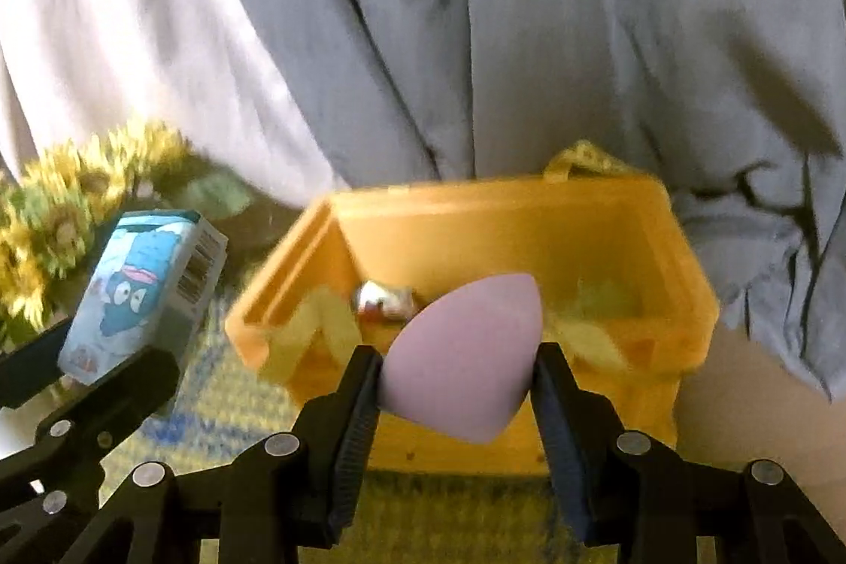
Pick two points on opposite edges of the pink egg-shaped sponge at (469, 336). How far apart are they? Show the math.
Real size ~ 4.3 cm
Endpoints: (435, 431), (492, 277)
Apparent size = sqrt((492 - 435)**2 + (431 - 277)**2) = 164 px
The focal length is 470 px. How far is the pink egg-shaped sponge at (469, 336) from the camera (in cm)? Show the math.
Distance from the camera = focal length * real size / apparent size = 470 * 4.3 / 164 = 12.3 cm
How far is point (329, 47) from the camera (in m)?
0.353
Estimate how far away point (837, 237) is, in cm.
29.3
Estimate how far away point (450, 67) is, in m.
0.375
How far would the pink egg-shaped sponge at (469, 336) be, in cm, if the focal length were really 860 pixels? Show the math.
Distance from the camera = focal length * real size / apparent size = 860 * 4.3 / 164 = 22.5 cm
